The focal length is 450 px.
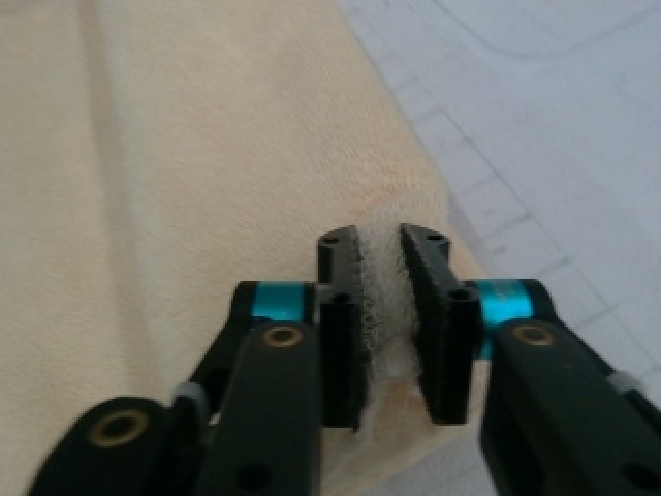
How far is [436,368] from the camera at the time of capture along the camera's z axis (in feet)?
0.267

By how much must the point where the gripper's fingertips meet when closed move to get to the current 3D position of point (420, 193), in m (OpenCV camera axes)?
(0.022, -0.025, 0.043)

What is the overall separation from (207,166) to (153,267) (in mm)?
47

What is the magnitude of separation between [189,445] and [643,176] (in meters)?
0.163

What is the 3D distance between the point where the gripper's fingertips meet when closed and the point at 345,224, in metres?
0.038

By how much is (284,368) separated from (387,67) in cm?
16.8

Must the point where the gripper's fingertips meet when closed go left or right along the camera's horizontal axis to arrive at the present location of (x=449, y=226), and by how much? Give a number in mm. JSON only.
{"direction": "right", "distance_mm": 32}

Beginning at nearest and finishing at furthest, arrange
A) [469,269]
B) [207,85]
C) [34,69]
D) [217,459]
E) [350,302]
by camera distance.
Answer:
[217,459], [350,302], [469,269], [207,85], [34,69]

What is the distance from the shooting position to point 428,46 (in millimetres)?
197

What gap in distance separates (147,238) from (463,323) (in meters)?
0.143

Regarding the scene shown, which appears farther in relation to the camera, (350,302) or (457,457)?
(457,457)

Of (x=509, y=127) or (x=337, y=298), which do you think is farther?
(x=509, y=127)

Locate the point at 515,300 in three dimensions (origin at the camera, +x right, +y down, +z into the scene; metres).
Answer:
(0.033, 0.009, 0.080)

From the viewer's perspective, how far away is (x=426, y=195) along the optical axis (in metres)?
0.157

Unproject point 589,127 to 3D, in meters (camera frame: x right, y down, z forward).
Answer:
(0.095, -0.044, 0.163)

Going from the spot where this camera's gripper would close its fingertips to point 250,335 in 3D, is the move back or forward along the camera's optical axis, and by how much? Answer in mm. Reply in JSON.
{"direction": "back", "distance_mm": 42}

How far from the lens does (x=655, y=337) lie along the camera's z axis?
129mm

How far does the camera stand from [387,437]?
4.28 inches

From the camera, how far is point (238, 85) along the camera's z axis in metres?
0.201

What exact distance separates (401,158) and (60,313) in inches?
5.67

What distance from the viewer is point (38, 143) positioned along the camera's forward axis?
22.4cm

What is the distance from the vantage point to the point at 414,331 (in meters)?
0.095

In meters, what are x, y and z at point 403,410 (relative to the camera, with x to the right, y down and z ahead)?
(0.018, 0.039, 0.109)

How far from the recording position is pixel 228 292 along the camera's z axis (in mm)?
162

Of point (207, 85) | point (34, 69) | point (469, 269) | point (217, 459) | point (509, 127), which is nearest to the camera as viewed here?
point (217, 459)

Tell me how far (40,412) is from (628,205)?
21.4cm

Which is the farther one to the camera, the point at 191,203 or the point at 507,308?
the point at 191,203
